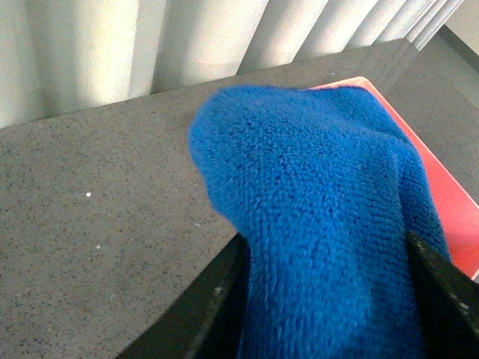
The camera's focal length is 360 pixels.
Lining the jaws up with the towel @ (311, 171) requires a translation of 0.2 cm left and 2.0 cm up.
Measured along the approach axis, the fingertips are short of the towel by 0.7 cm.
